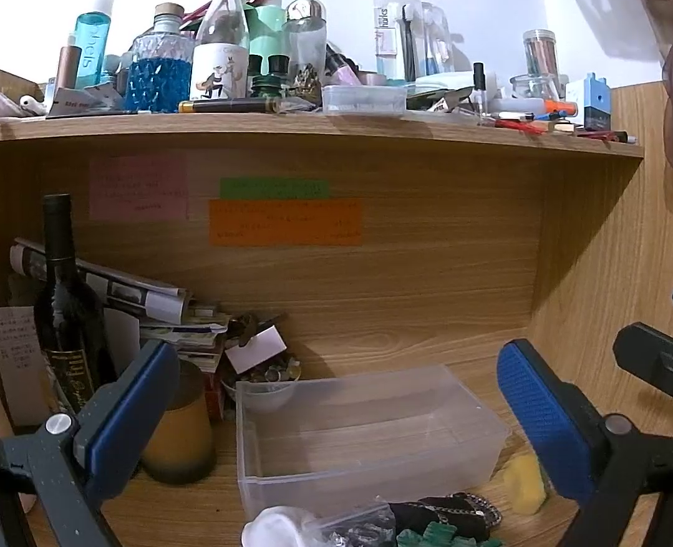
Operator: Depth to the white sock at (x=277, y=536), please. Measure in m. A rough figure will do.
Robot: Approx. 0.22 m.
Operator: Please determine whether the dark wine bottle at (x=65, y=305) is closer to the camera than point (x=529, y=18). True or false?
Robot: True.
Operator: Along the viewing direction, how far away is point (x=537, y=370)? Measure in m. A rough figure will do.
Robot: Approx. 0.09 m.
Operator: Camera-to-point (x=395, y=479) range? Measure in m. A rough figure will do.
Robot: Approx. 0.30 m.
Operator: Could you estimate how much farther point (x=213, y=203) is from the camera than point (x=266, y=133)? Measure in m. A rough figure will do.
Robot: Approx. 0.21 m.
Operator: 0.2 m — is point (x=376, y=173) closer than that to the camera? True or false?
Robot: False.
